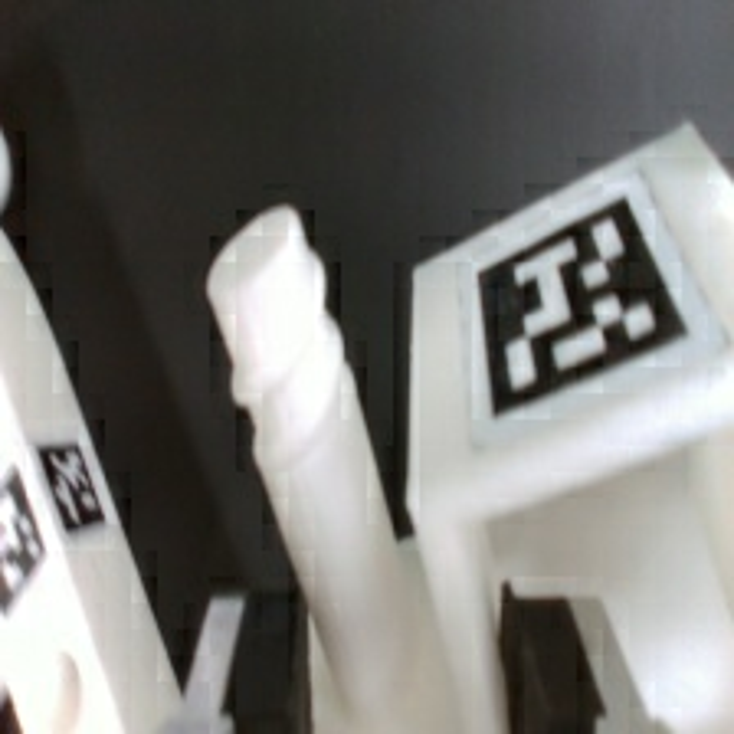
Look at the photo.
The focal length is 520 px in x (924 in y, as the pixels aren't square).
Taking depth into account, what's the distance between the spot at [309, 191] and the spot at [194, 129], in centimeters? They're about 4.8 cm apart.
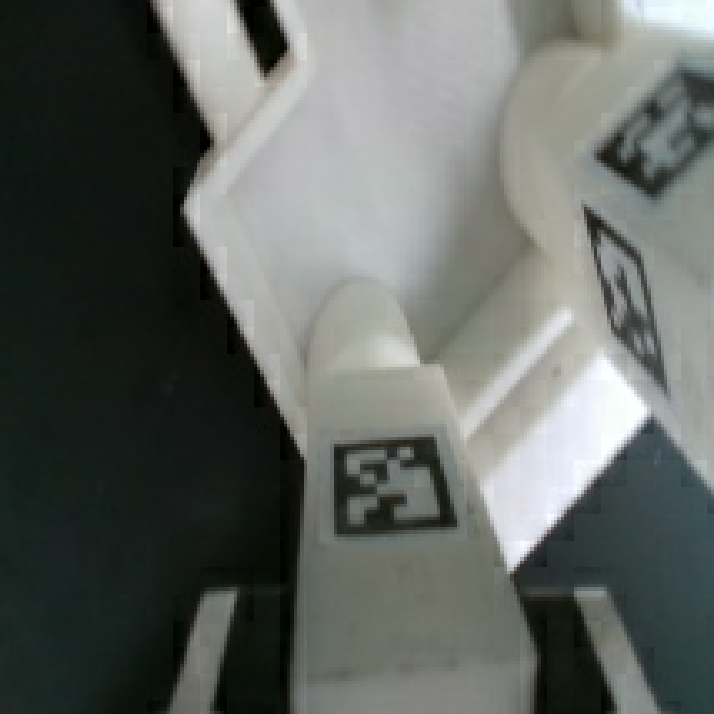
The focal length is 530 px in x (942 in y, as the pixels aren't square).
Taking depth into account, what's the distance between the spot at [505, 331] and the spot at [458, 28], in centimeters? They're about 5.0 cm apart.
